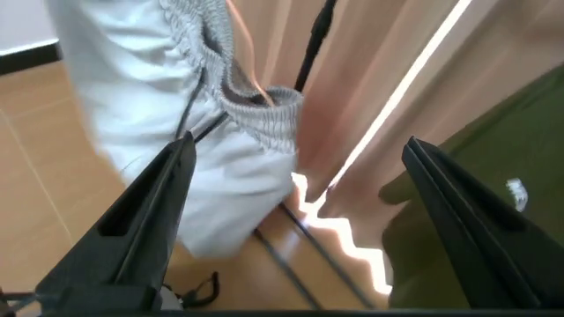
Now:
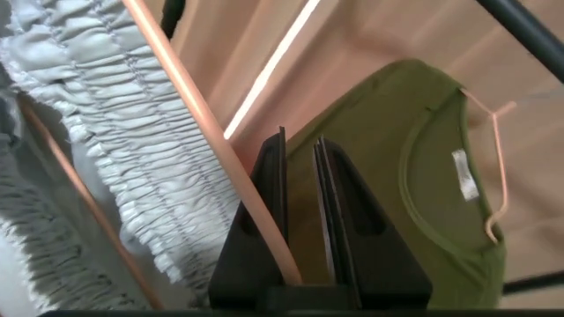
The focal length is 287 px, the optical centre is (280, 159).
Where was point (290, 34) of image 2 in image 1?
[436, 36]
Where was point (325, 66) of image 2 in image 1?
[480, 65]
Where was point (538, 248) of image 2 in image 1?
out of view
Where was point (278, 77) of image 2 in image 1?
[420, 82]
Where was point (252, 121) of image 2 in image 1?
[389, 130]
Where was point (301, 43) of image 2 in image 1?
[450, 43]
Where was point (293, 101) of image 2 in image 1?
[437, 107]
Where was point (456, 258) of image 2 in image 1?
out of view
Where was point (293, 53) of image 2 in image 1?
[440, 55]
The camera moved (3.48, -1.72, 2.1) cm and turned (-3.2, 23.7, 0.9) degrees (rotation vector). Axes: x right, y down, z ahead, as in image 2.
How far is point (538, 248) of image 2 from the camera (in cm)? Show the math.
Match in image 1: out of view, so can't triangulate
Estimated depth ≈ 63.8 cm
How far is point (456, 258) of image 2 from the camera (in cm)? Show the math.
Match in image 1: out of view, so can't triangulate
Estimated depth ≈ 33.7 cm
